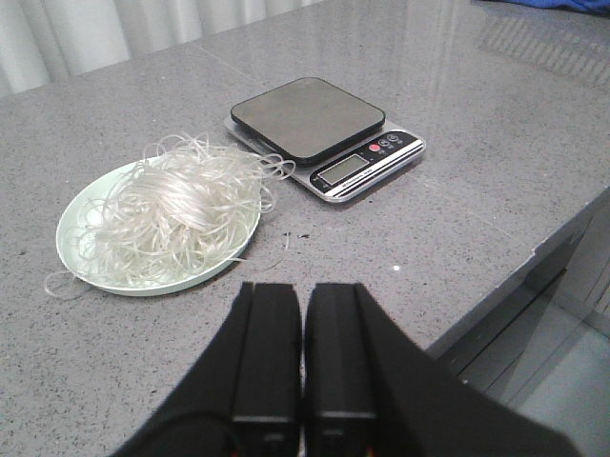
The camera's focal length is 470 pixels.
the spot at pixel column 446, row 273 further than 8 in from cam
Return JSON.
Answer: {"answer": true}
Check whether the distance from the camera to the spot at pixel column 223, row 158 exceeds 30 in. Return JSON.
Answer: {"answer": false}
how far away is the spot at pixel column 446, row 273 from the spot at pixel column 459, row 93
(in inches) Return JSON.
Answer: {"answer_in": 12.9}
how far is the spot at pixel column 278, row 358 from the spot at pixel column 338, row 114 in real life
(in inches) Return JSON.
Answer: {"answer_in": 18.3}
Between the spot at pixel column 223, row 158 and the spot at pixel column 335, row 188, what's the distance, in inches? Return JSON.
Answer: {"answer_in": 4.4}
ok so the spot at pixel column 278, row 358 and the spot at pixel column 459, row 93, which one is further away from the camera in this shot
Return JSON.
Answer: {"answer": "spot at pixel column 459, row 93"}
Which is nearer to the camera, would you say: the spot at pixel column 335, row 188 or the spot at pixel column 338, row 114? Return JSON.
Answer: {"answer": "spot at pixel column 335, row 188"}
